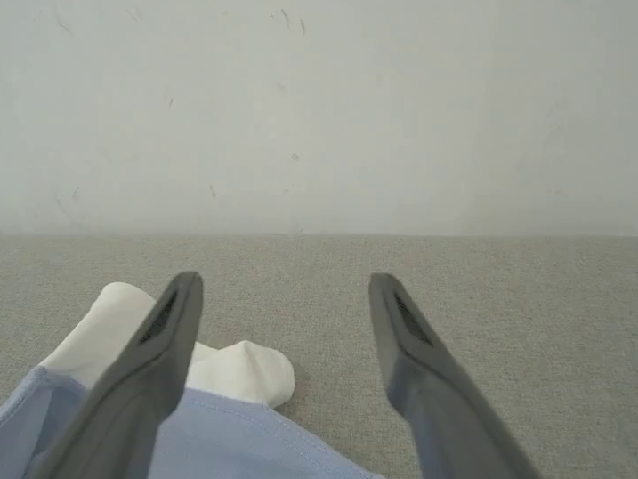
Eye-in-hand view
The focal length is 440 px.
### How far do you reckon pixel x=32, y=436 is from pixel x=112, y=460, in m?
Best guess: 0.190 m.

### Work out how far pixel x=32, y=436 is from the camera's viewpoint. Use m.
Roughly 0.205 m.

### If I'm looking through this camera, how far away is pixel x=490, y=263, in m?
Somewhere near 0.404 m.

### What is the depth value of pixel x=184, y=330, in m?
The camera is 0.090 m from pixel x=184, y=330.

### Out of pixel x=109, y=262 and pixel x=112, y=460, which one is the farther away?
pixel x=109, y=262

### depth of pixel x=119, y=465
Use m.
0.064 m from the camera.

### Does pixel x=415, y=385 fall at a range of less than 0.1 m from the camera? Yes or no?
Yes

